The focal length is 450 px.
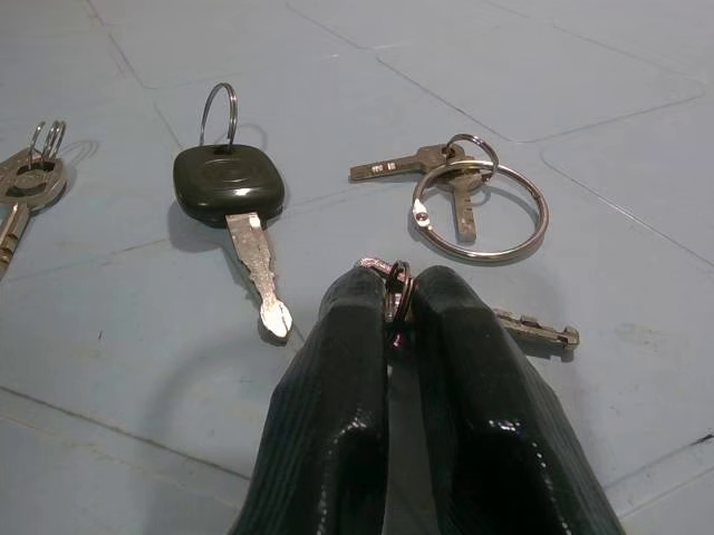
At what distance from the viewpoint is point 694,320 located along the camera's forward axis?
108mm

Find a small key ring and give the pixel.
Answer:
(397, 293)

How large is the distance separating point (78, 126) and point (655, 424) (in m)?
0.213

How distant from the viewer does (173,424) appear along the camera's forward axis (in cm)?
9.2

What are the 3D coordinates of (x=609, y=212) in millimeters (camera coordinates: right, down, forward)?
(78, -16, 136)

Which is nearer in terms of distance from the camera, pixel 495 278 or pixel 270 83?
pixel 495 278

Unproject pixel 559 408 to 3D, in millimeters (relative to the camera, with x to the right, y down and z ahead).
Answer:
(34, 24, 75)

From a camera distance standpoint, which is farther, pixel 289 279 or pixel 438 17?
pixel 438 17

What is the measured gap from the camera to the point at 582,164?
0.154 meters

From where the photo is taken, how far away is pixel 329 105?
0.188 meters

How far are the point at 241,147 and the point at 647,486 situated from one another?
0.133 meters

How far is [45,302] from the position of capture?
11.6cm

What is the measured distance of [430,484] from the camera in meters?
0.078

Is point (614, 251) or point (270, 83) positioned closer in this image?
point (614, 251)

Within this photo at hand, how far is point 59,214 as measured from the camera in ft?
0.463

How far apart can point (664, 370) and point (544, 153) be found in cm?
8.7

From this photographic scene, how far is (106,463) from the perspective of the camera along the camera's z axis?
3.41 inches

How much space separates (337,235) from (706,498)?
98mm

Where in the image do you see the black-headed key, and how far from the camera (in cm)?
[229, 187], 12.9 cm
